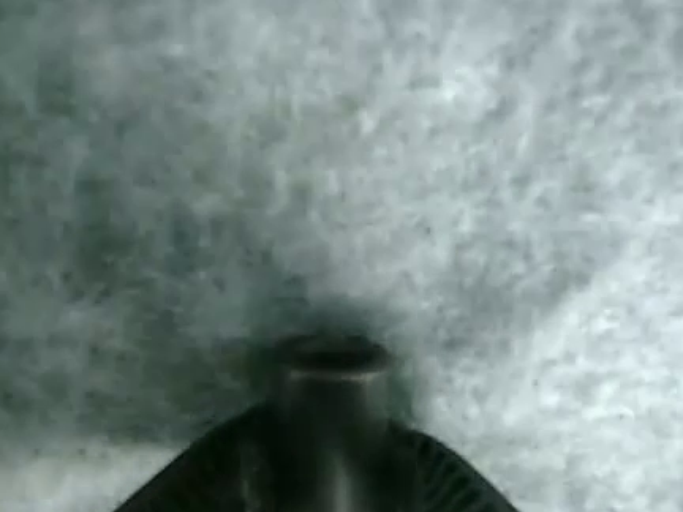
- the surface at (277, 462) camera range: 10.6 cm
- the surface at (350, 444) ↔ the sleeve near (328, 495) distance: 0.9 cm
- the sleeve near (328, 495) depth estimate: 10.3 cm
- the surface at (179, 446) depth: 11.6 cm
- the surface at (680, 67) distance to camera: 9.5 cm
